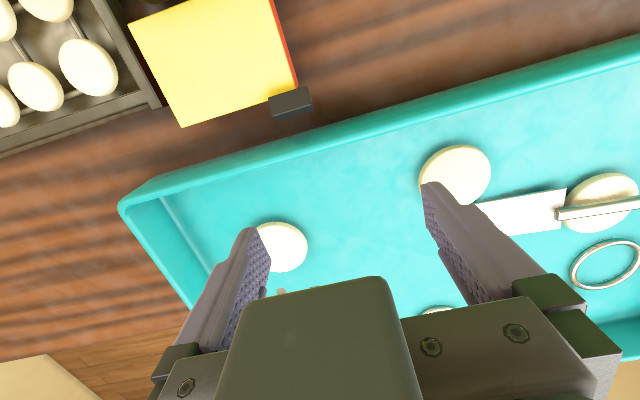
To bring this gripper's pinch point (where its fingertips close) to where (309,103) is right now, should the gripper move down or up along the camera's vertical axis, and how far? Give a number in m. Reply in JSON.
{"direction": "up", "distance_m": 0.128}

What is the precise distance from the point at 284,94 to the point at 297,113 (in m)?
0.026

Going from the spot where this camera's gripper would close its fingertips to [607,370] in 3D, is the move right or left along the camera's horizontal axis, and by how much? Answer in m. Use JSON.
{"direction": "right", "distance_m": 0.053}

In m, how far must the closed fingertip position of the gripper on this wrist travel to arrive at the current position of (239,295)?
0.067

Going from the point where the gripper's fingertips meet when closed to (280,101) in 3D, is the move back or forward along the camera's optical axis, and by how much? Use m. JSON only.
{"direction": "forward", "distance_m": 0.164}

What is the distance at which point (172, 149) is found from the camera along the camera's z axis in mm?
425

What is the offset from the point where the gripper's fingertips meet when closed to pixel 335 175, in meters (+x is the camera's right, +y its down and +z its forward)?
(0.013, -0.054, 0.271)

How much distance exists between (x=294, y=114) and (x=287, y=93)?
0.083 feet

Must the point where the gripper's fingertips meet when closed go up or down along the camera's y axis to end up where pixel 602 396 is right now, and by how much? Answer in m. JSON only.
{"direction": "down", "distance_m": 0.033}

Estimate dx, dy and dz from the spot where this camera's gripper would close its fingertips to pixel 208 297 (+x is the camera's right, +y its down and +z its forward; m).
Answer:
(-0.058, 0.025, -0.046)

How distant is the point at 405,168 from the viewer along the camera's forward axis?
0.422 m

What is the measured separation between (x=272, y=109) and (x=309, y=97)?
47 mm

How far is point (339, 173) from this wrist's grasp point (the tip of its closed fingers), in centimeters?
27.6

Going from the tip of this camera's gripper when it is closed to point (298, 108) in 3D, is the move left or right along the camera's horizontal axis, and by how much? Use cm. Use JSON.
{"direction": "left", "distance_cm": 3.7}

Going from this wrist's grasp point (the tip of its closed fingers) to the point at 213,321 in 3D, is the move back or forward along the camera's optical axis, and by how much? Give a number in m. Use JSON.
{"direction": "back", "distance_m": 0.057}

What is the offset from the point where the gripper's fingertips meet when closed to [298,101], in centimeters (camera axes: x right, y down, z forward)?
(-3.7, -13.1, 16.1)

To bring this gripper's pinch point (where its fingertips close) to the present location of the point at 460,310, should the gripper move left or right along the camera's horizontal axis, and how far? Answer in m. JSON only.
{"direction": "right", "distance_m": 0.022}

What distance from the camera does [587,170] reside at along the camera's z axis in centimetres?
42.0

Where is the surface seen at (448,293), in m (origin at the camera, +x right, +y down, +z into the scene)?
(0.261, 0.190, 0.546)

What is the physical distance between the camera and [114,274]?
548mm
